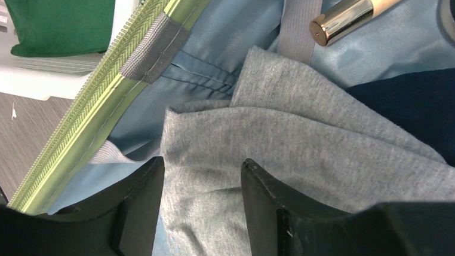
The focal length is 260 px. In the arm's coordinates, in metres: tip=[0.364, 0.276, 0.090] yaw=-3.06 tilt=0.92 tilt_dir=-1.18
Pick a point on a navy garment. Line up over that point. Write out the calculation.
Navy garment: pixel (415, 98)
Going straight down, the gripper lands at: (204, 161)
Error right in the image ≈ 0.109 m
Error up in the image ≈ 0.035 m
Image right, in the arm's axes = (cos(yaw), sin(yaw)) = (cos(-3.06), sin(-3.06)) = (-0.997, -0.082)
Image up, in the arm's axes = (-sin(yaw), cos(yaw)) = (0.082, -0.997)
Move = error right × image right + error up × image up = 0.109 × (-0.997, -0.082) + 0.035 × (0.082, -0.997) = (-0.106, -0.044) m
New position = tip + move = (0.364, 0.276) + (-0.106, -0.044) = (0.258, 0.232) m
Distance to move = √((-0.106)² + (-0.044)²) = 0.115 m
Lined up already (within 0.02 m)? 0.115 ≥ 0.02, so no
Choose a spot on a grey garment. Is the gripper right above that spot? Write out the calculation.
Grey garment: pixel (292, 124)
Going straight down, the gripper lands at: (204, 161)
Error right in the image ≈ 0.049 m
Error up in the image ≈ 0.022 m
Image right, in the arm's axes = (cos(yaw), sin(yaw)) = (cos(-3.06), sin(-3.06)) = (-0.997, -0.082)
Image up, in the arm's axes = (-sin(yaw), cos(yaw)) = (0.082, -0.997)
Move = error right × image right + error up × image up = 0.049 × (-0.997, -0.082) + 0.022 × (0.082, -0.997) = (-0.047, -0.026) m
New position = tip + move = (0.364, 0.276) + (-0.047, -0.026) = (0.317, 0.250) m
Distance to move = √((-0.047)² + (-0.026)²) = 0.054 m
Lined up (within 0.02 m)? 0.054 ≥ 0.02, so no
